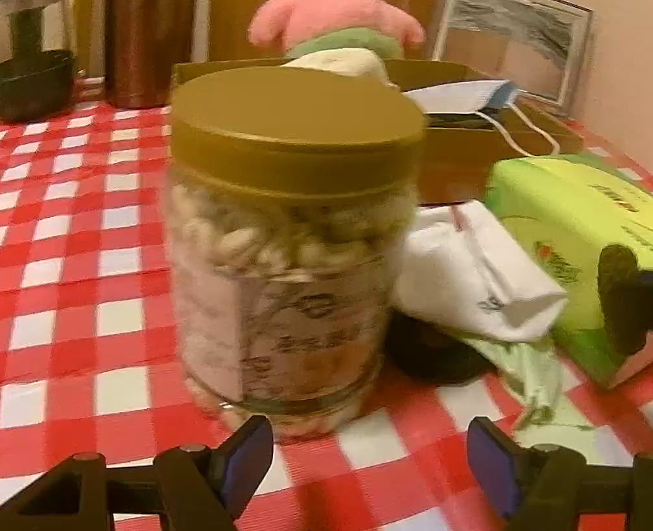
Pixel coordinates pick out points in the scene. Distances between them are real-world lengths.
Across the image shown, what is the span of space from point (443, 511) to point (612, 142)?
0.60 m

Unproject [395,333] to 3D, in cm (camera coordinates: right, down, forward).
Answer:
(3.5, 3.5, 24.6)

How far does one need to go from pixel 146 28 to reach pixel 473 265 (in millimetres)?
442

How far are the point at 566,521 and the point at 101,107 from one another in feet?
1.95

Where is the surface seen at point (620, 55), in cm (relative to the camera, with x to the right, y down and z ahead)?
(39.3, -30.1, 53.4)

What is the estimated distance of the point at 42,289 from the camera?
0.875ft

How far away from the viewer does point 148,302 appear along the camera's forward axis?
0.27m

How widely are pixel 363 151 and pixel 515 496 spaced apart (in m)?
0.10

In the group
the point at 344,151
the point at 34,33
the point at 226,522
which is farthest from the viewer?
the point at 34,33

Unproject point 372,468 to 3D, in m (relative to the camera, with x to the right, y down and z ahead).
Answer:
(0.019, 0.087, 0.196)

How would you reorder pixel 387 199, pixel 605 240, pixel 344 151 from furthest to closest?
pixel 605 240
pixel 387 199
pixel 344 151

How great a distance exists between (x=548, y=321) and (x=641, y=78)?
0.49 metres

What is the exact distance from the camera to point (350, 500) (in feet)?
0.60

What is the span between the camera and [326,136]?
138 millimetres

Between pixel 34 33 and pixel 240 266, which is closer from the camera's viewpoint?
pixel 240 266

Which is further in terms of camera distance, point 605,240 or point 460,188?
point 460,188

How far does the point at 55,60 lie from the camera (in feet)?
1.57

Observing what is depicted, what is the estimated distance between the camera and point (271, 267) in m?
0.15

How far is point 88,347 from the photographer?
0.773 feet

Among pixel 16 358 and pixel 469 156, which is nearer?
pixel 16 358

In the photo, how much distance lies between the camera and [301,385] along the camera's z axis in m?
0.18

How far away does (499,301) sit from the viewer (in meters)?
0.24

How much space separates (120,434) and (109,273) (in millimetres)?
121
